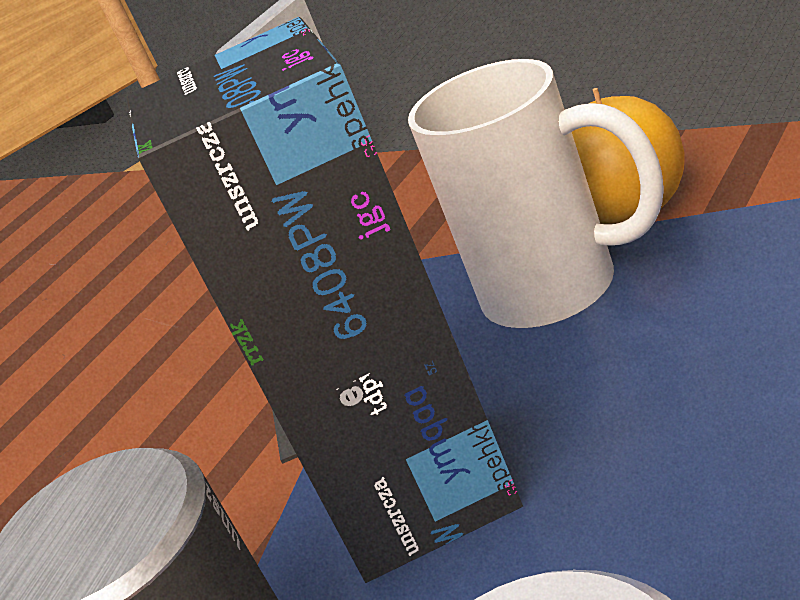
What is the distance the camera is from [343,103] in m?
0.358

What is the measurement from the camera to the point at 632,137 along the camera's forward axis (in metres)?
0.500

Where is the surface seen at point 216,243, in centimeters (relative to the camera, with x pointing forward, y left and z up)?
(36.7, 5.8, 1.8)

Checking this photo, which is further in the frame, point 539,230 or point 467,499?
point 539,230

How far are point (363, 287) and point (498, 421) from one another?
0.440ft

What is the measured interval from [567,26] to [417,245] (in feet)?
7.307

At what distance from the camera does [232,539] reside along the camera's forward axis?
0.354 m

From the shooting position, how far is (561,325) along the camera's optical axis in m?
0.538

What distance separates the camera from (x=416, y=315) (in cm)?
39.8

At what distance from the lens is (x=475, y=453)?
1.412 ft

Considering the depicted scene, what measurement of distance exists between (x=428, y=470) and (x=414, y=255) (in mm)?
88

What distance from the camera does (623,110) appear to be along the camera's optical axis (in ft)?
1.839

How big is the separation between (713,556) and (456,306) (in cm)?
22.1

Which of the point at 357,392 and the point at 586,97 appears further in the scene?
the point at 586,97

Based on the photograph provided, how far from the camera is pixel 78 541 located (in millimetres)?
341

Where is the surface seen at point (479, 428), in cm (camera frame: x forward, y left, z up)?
(42.6, -2.9, -4.7)
